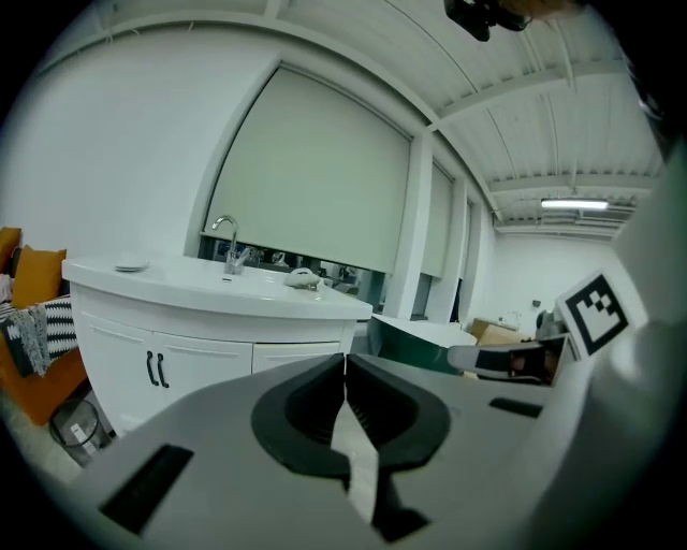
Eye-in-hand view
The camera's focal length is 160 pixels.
**is the surface at (302, 165) more distant from the lens than the vanity seen at (203, 344)
Yes or no?**
yes

**which one is more distant the surface at (383, 333) or the surface at (338, 347)
Tell me briefly.**
I think the surface at (383, 333).

